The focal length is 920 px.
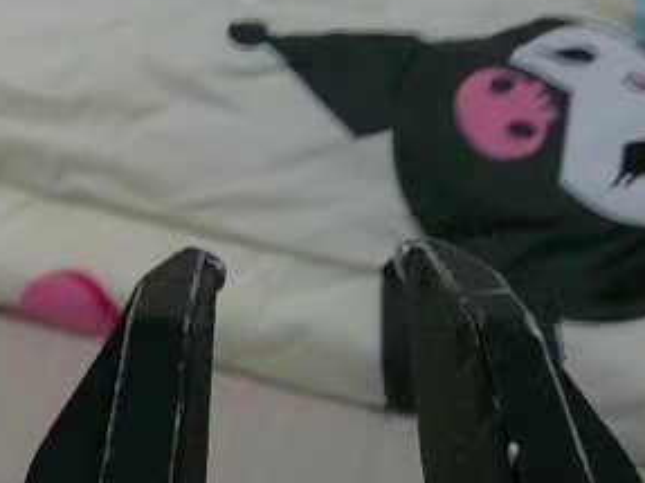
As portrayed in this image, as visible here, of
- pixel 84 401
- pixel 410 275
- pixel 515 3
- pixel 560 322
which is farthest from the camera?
pixel 515 3

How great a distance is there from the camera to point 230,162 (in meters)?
0.364

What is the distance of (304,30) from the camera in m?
0.388

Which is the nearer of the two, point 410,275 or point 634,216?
point 410,275

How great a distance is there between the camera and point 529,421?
3.07 inches

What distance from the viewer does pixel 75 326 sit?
37.7cm

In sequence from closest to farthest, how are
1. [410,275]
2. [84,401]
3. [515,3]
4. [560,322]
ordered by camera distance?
[84,401]
[410,275]
[560,322]
[515,3]

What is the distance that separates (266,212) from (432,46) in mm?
100

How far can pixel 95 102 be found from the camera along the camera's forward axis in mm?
374

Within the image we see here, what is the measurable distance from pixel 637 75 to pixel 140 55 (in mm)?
203

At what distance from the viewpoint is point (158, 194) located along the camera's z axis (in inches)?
14.37

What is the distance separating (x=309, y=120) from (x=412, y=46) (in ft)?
0.185

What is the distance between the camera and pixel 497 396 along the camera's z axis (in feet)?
0.262

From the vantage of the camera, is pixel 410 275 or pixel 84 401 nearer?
pixel 84 401

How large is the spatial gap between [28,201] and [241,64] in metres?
0.105

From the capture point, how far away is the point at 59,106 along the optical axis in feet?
1.229

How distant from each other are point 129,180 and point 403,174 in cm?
10.9

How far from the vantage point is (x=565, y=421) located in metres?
0.078

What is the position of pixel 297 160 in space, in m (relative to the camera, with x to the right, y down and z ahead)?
(-0.010, -0.032, 0.362)

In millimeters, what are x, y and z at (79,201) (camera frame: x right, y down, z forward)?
(-99, -16, 372)

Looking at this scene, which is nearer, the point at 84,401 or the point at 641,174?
the point at 84,401

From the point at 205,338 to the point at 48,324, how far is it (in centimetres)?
31.1

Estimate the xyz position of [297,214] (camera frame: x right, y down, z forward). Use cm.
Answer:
(-1.0, -1.0, 35.9)
